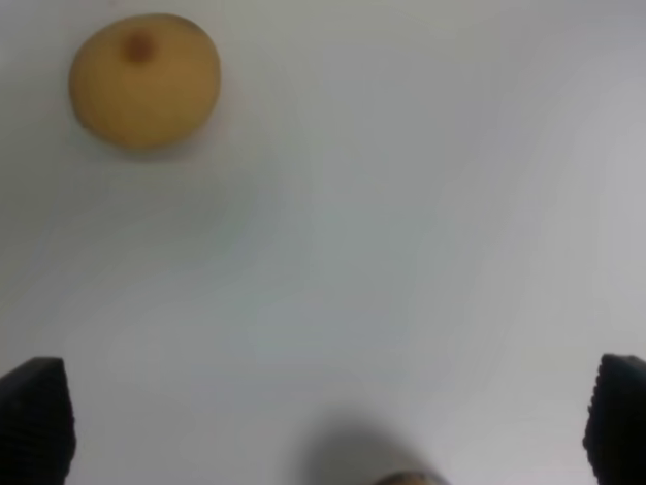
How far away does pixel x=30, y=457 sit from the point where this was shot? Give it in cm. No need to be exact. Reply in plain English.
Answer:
It's 10 centimetres away.
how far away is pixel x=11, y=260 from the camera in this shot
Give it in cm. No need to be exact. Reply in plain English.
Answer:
Around 35 centimetres.
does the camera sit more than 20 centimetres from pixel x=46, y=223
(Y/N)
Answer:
Y
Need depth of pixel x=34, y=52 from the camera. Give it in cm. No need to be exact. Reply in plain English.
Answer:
About 36 centimetres from the camera.
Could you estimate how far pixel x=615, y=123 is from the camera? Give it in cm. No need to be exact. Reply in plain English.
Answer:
It's about 36 centimetres away.
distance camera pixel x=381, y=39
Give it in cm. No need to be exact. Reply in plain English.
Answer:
36 centimetres.
